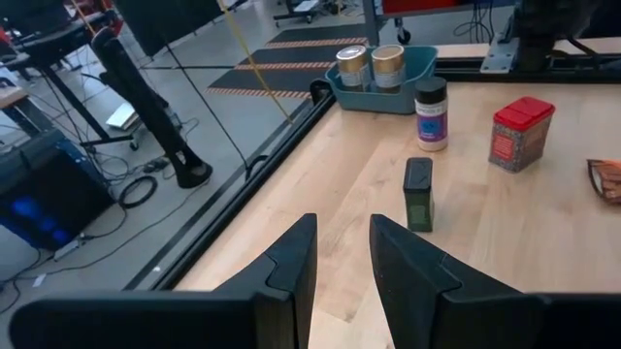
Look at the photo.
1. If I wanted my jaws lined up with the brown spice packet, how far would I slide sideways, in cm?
Right 34.7 cm
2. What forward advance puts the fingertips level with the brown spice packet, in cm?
26.7 cm
